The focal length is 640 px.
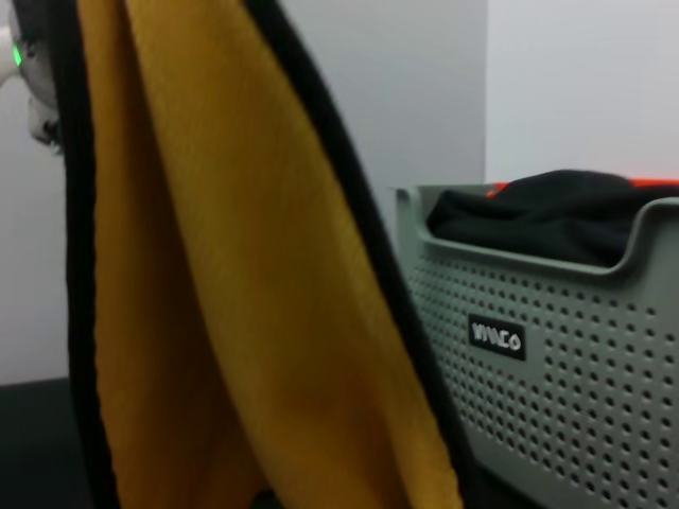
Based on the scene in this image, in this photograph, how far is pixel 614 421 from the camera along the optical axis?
331 millimetres

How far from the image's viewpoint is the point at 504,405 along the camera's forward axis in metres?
0.407

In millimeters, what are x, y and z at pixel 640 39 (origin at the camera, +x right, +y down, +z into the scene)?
(255, -188, 564)

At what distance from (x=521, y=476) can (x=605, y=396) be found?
0.096 meters

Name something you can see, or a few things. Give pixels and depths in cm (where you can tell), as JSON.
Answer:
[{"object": "yellow towel", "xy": [244, 318]}, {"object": "storage box", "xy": [573, 371], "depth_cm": 35.2}]

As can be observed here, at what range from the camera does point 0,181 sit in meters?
0.560

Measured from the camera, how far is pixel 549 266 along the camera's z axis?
0.353 metres

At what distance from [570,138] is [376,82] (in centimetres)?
21.0

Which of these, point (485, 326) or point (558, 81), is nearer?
point (485, 326)

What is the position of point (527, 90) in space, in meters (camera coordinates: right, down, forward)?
(0.193, -0.177, 0.691)

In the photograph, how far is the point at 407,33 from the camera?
702 mm

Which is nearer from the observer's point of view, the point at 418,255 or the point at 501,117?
the point at 418,255

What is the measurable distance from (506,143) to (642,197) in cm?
34.0

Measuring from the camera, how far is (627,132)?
1.922ft

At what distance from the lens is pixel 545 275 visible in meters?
0.362

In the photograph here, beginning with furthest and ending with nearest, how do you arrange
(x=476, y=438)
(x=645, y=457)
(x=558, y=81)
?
1. (x=558, y=81)
2. (x=476, y=438)
3. (x=645, y=457)

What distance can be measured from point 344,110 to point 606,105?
258 millimetres

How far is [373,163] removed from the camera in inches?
27.82
